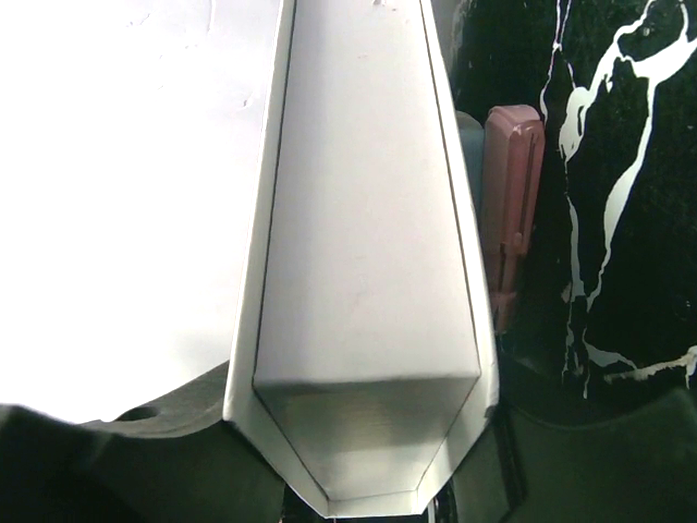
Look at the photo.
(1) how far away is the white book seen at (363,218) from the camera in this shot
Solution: 0.096m
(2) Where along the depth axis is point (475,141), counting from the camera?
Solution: 0.165m
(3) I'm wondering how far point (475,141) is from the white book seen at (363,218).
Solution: 0.087m
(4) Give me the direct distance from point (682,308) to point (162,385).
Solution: 0.644m
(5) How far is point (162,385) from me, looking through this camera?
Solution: 0.635m
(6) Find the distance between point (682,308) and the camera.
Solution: 0.094m
